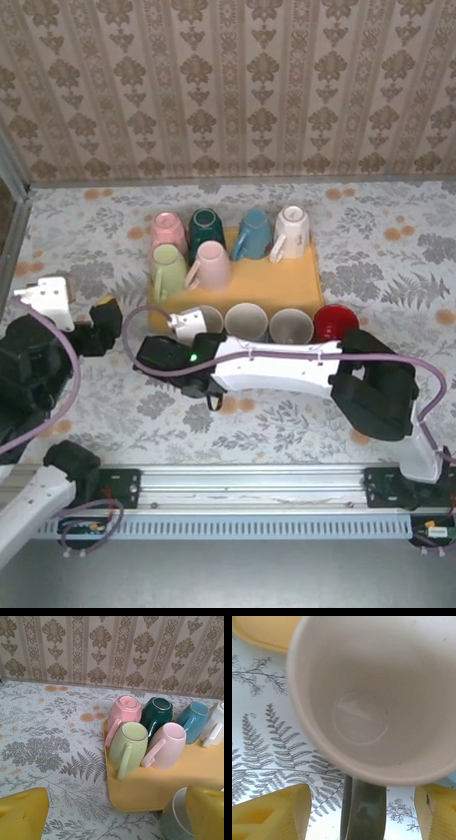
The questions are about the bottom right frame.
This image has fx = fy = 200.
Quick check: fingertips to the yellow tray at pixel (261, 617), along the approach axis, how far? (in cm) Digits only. 12.2
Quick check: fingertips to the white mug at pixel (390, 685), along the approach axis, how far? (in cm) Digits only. 5.9
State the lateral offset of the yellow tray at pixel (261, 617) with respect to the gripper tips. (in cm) 8.5 to the left
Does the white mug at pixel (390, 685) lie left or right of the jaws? right
